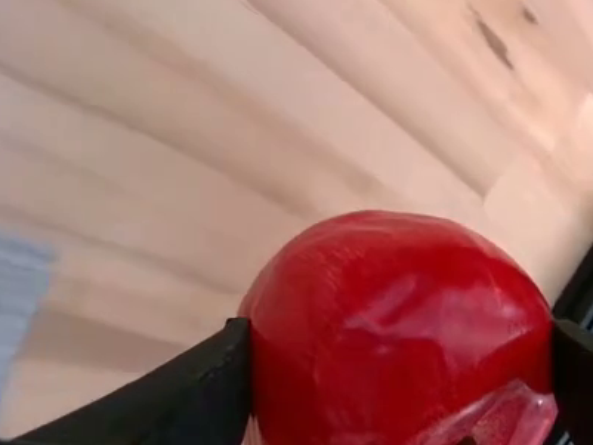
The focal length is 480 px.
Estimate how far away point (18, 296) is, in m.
0.152
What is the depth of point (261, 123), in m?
0.170
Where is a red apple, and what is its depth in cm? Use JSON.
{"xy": [397, 311], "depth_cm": 8.7}
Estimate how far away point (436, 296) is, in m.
0.089
